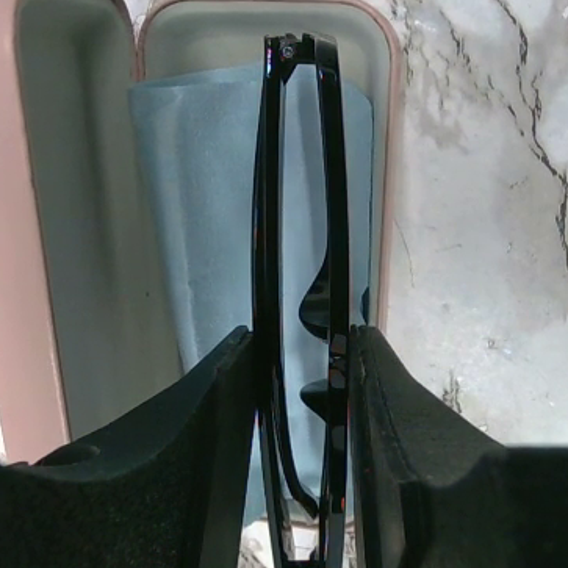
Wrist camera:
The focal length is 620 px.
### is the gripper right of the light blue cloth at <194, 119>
yes

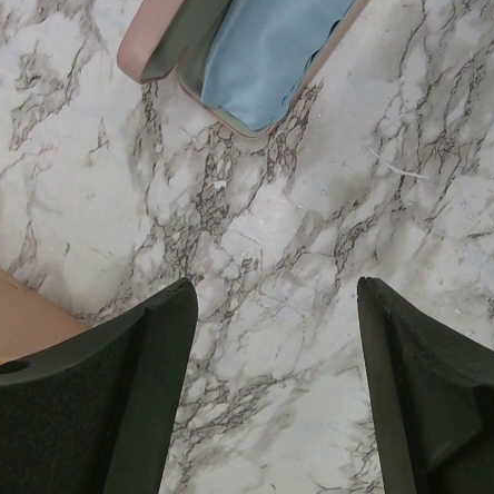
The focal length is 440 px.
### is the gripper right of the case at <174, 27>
yes

